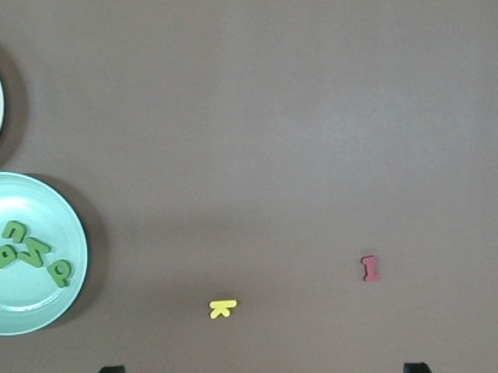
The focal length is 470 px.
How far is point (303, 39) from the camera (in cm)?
58.4
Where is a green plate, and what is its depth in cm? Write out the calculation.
Pixel: (1, 244)
Opposite edges: (3, 172), (3, 334)
Apparent span = 334 - 172 = 162 px
Actual span: about 19.9 cm
Distance from the camera = focal length * actual span / apparent span = 470 * 19.9 / 162 = 57.7 cm
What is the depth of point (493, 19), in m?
0.59
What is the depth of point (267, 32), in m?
0.58
